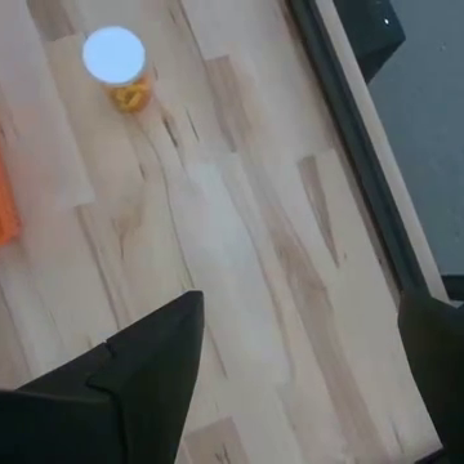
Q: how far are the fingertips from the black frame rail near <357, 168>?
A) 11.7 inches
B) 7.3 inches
A) 11.7 inches

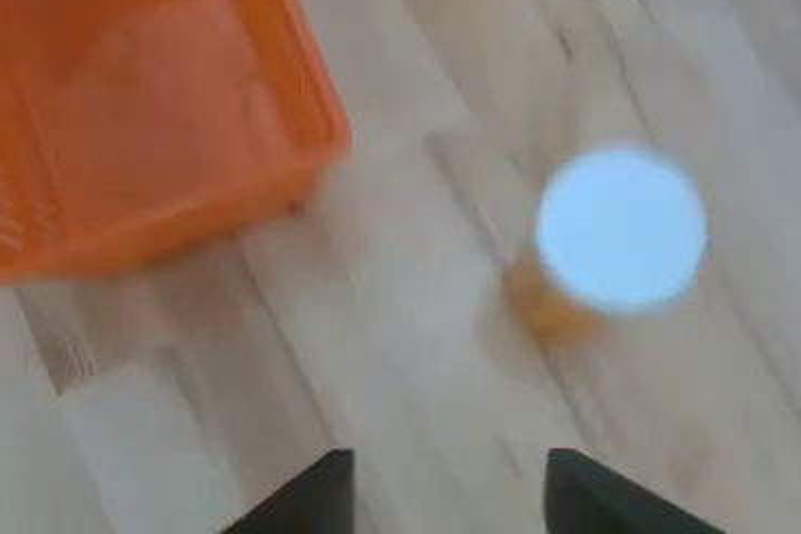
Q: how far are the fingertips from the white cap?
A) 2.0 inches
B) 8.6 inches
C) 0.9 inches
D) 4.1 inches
D) 4.1 inches

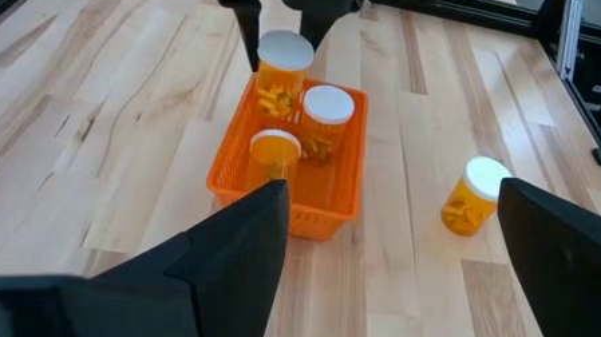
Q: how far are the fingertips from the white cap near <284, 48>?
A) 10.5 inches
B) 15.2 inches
A) 10.5 inches

